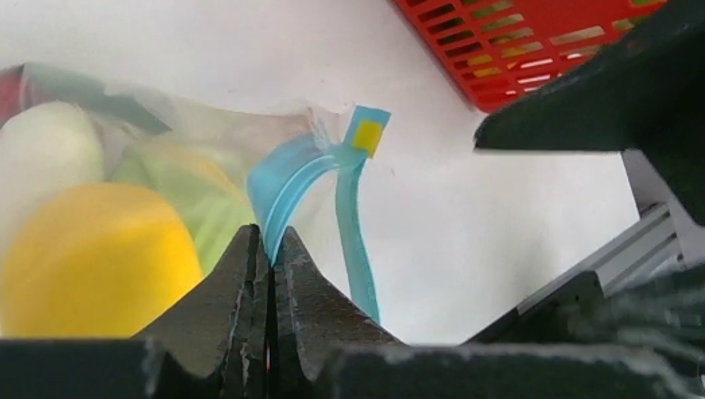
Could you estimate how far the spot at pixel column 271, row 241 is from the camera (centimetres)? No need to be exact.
13 centimetres

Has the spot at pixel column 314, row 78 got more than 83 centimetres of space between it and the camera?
nope

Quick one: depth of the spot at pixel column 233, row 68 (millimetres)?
431 millimetres

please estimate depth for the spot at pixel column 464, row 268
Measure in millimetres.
568 millimetres

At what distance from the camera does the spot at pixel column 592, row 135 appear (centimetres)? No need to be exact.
23 centimetres

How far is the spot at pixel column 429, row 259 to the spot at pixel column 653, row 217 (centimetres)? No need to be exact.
41 centimetres

